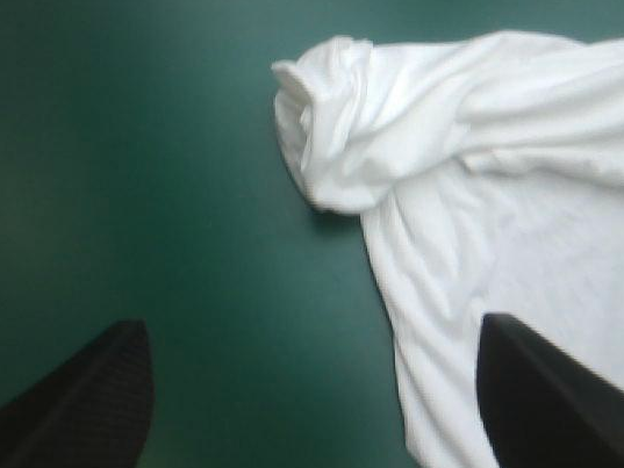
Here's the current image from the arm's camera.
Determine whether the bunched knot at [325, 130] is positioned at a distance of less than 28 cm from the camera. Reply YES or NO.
NO
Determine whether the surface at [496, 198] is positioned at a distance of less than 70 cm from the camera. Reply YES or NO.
YES
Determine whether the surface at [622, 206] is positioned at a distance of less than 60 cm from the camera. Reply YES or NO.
YES
